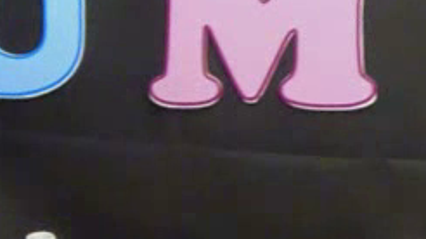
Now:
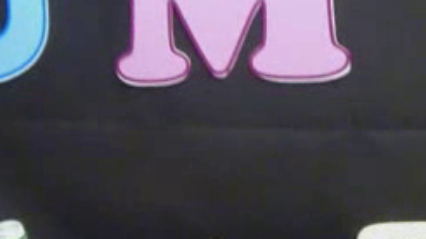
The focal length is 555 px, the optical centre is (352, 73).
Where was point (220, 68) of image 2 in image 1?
[251, 94]
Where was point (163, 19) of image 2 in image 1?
[198, 44]
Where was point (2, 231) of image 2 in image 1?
out of view
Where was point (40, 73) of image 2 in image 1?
[72, 91]
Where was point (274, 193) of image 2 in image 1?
[296, 216]
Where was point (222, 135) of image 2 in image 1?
[249, 159]
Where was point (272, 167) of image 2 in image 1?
[296, 190]
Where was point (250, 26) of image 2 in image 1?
[281, 55]
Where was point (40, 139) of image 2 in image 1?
[68, 156]
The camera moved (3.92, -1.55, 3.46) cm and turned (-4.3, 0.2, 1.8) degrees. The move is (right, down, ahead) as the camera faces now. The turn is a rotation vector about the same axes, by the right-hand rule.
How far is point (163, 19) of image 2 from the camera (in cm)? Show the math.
In image 1: (198, 44)
Lens distortion: too large to triangulate
Estimated depth ~ 81.9 cm
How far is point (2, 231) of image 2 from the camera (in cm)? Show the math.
In image 1: out of view, so can't triangulate
Estimated depth ~ 53.8 cm
